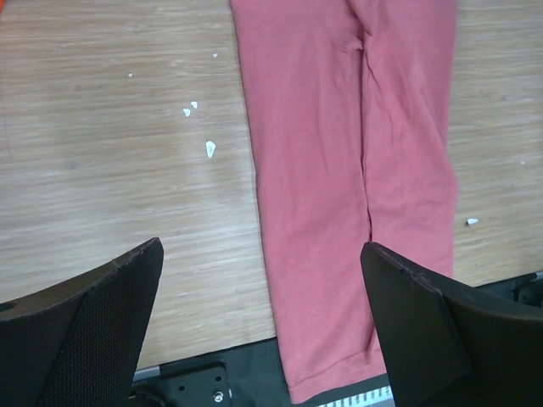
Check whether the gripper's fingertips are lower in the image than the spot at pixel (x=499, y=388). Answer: No.
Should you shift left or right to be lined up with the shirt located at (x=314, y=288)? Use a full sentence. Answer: In the photo, the shirt located at (x=314, y=288) is found to the right of the gripper.
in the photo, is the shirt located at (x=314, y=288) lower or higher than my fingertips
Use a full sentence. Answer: In the photo, the shirt located at (x=314, y=288) appears lower than the fingertips.
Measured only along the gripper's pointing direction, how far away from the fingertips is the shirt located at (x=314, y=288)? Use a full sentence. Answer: Looking down the gripper's axis, the fingertips are behind the shirt located at (x=314, y=288) by 9.3 cm.
